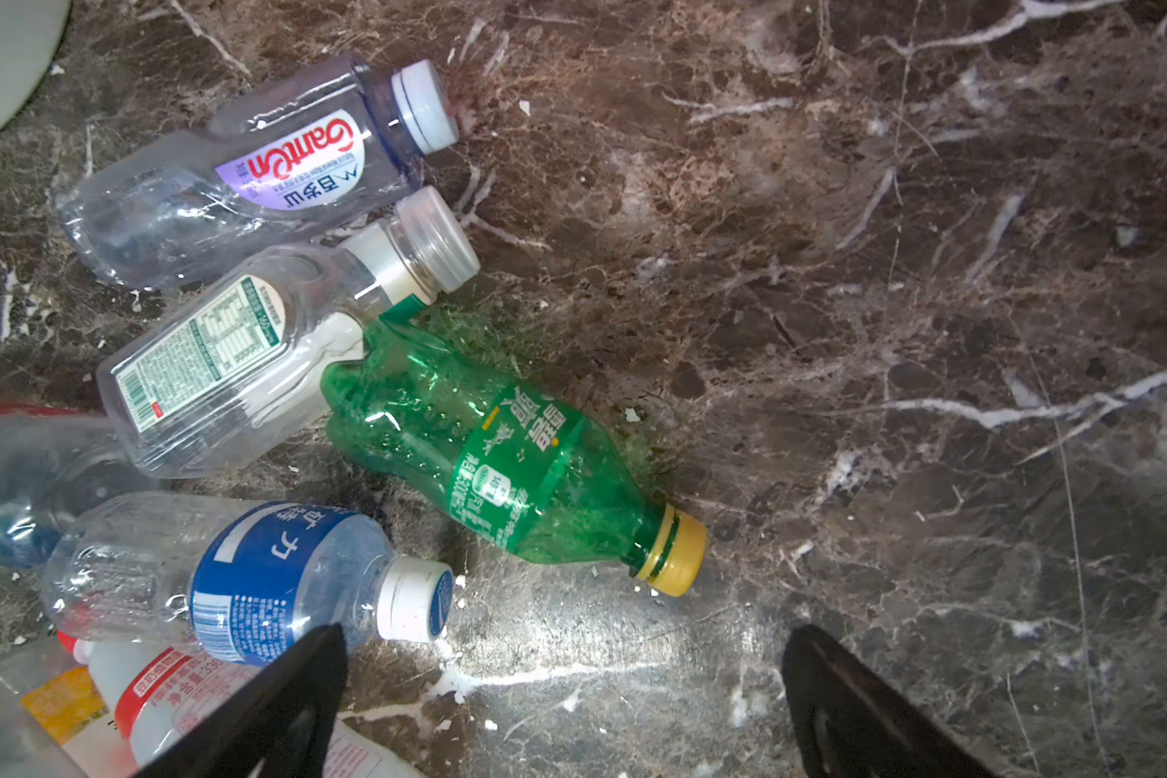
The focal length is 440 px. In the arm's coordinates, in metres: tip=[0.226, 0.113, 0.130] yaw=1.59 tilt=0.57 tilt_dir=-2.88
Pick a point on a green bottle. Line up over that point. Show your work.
Green bottle: at (510, 455)
Spot straight below the gripper: (587, 558)
Offset right in the picture ~ -0.026 m
Offset up in the picture ~ 0.038 m
Picture right, in the arm's axes = (cos(yaw), sin(yaw)) = (cos(1.59), sin(1.59)) = (-0.019, 1.000)
Picture up, in the arm's axes = (-sin(yaw), cos(yaw)) = (-1.000, -0.019)
Move = offset right * picture right + offset up * picture up = -0.026 * (-0.019, 1.000) + 0.038 * (-1.000, -0.019) = (-0.038, -0.027) m
Target = tip + move = (0.226, 0.113) + (-0.038, -0.027) = (0.188, 0.086) m
Length of the move = sqrt((-0.038)**2 + (-0.027)**2) = 0.047 m
Lined up before moving (within 0.02 m)? 0.047 >= 0.02, so no
